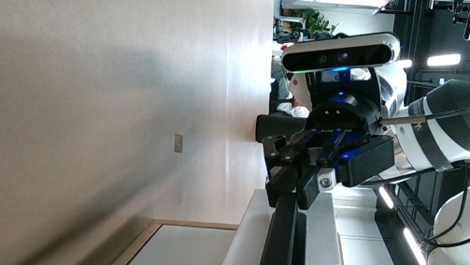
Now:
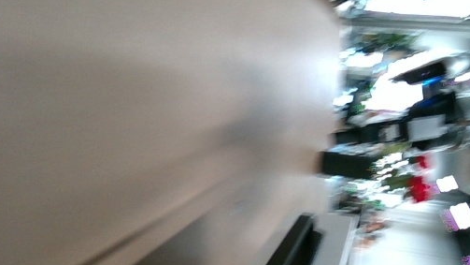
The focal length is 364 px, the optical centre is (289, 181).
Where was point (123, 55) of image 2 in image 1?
out of view
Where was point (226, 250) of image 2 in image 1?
[167, 196]
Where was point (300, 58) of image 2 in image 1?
out of view
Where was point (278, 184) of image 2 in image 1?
[219, 138]
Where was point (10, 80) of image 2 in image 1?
out of view
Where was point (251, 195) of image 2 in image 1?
[192, 136]
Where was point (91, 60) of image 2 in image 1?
out of view
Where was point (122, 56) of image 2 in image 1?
out of view
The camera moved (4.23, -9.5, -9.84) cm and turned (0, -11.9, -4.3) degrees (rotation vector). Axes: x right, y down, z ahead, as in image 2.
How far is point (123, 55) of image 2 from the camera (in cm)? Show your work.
Match in image 1: out of view, so can't triangulate
Depth ≈ 28.9 cm
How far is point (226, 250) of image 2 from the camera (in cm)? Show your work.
Match in image 1: (167, 196)
Lens distortion: small
Without the rotation = (167, 196) rotated by (0, 11.9, 4.3) degrees = (246, 189)
Shift in y = 189 - 250 = -61 px
Pixels from centre = 189 - 181 = 8 px
Depth = (focal length * move down - pixels from centre * move ahead) / shift = (364 * (-9.5) - 8 * (-9.84)) / (-61) = (-3458 - (-78.72)) / (-61) = -3379.28 / (-61) = 55.4 cm
